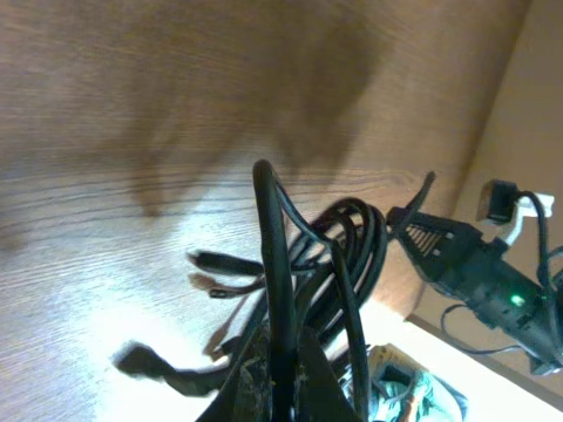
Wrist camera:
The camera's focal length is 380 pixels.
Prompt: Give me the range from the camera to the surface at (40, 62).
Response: 17.8cm.

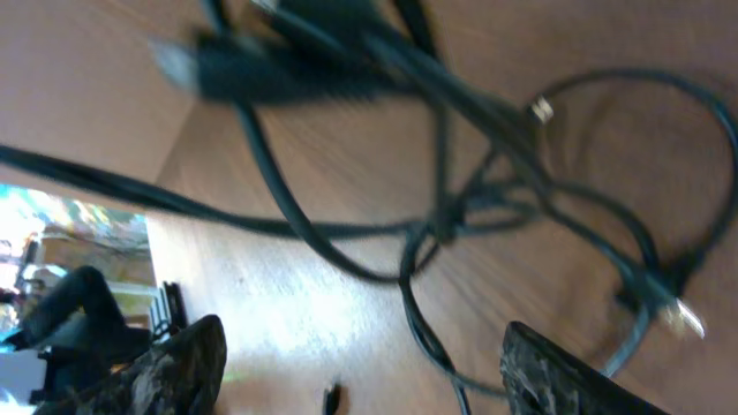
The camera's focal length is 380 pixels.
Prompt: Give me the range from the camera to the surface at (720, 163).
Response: 19.1cm.

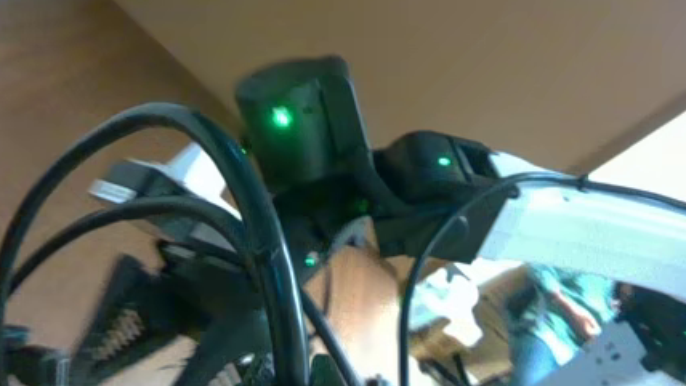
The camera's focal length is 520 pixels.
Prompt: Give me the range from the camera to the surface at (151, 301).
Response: 29.5cm.

